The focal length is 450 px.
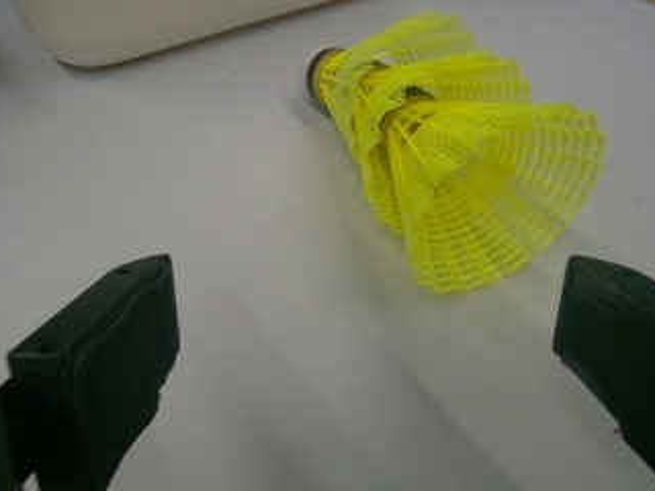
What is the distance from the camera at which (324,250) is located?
0.527ft

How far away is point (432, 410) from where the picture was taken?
12.5cm

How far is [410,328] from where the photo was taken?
141 mm

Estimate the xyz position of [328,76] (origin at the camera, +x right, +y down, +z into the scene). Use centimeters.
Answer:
(0.0, -7.2, 18.9)

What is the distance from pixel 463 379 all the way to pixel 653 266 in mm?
87

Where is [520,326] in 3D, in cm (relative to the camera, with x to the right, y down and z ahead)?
(6.2, 2.6, 14.2)

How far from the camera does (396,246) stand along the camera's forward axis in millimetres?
163

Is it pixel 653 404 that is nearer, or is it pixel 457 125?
pixel 653 404

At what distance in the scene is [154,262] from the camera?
88 mm

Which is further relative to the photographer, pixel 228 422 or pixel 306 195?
pixel 306 195

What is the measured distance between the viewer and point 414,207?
0.141 m

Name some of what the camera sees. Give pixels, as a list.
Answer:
- shuttlecocks (467, 154)

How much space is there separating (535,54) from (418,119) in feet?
0.530

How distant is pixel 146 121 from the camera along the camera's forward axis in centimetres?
20.9

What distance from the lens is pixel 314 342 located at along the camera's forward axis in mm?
138

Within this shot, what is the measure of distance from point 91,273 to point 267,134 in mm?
96

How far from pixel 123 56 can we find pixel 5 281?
0.470 ft

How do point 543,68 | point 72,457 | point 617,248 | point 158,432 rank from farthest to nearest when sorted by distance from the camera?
point 543,68 > point 617,248 > point 158,432 > point 72,457
